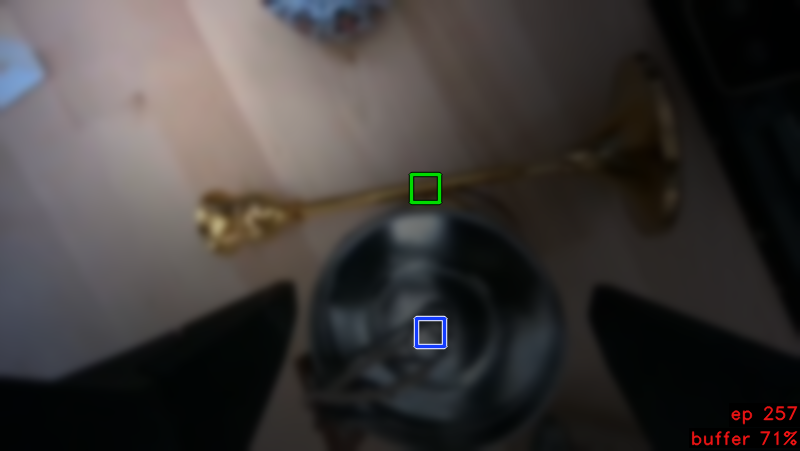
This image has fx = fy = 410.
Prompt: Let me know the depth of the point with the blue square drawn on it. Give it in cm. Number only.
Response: 12.1

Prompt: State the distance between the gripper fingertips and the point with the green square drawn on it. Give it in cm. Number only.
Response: 9.6

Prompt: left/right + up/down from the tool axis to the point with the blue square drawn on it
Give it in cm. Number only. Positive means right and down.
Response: -0.2, +1.5

